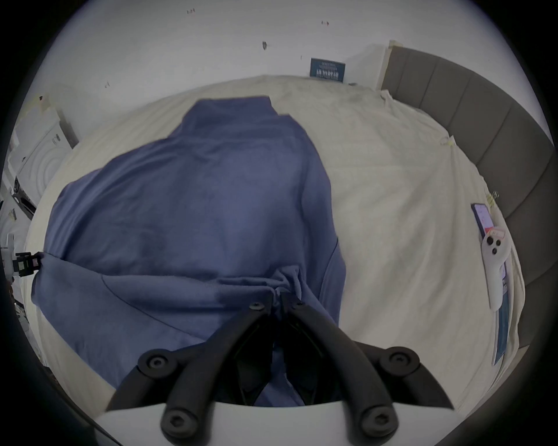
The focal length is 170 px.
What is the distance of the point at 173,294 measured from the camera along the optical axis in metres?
0.106

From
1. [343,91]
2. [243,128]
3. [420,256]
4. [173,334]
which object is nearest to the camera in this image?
[173,334]

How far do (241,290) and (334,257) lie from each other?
0.076 m

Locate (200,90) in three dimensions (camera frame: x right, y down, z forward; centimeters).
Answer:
(-31.7, -53.7, 47.3)

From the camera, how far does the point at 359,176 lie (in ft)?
0.590

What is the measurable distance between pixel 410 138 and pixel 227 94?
49.5cm

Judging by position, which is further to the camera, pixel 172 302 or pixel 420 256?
pixel 420 256

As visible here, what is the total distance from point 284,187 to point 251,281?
94 mm

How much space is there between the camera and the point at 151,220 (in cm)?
14.4

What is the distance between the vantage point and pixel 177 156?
7.54 inches

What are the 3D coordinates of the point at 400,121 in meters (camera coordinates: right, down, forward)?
(0.309, -0.260, 0.292)

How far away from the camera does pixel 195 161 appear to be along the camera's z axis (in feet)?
0.609

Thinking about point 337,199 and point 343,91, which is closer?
point 337,199

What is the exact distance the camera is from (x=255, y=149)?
0.633 feet

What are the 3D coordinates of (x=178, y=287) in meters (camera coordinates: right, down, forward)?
(-0.080, 0.050, 0.108)

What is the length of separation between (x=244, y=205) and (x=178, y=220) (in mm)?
70

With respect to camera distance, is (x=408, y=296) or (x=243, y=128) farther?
(x=243, y=128)

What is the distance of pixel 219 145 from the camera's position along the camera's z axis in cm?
19.9

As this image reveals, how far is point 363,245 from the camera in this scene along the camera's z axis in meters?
0.136

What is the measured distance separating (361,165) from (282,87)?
0.433m

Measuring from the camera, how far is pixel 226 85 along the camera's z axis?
47.9 cm

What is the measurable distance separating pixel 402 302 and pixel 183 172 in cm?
27.2

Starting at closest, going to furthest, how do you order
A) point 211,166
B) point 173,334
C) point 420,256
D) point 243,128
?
point 173,334 < point 420,256 < point 211,166 < point 243,128
